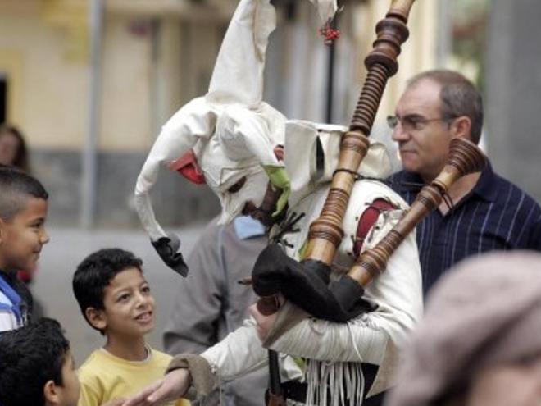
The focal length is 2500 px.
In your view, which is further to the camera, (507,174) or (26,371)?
(507,174)

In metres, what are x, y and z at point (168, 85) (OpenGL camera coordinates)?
(-1.34, 1.54, -32.95)

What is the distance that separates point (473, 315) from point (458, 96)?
4462 mm

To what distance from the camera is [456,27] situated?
1516 inches

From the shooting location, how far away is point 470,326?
3.33 metres

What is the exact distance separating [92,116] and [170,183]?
4.44ft

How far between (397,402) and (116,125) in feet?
97.2

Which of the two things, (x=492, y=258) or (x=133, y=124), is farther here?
(x=133, y=124)

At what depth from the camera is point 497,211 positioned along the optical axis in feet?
25.4

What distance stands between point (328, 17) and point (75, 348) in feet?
29.5

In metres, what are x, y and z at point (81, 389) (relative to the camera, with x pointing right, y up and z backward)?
(-0.50, -0.49, -6.59)

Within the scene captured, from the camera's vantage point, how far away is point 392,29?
6.16 m

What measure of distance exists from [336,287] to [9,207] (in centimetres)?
134

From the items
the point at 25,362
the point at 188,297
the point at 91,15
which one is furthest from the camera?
the point at 91,15

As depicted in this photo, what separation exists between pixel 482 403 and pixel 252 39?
114 inches

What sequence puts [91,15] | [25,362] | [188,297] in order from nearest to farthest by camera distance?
[25,362] → [188,297] → [91,15]

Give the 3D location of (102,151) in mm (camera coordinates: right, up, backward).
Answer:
(-2206, 680, -32918)

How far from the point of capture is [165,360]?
23.1ft

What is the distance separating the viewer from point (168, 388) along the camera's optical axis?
19.5ft

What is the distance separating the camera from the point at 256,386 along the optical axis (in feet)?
25.8

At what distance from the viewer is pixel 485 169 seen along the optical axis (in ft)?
25.0

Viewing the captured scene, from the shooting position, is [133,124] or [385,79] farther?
[133,124]

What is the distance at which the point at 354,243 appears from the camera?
5.86 metres
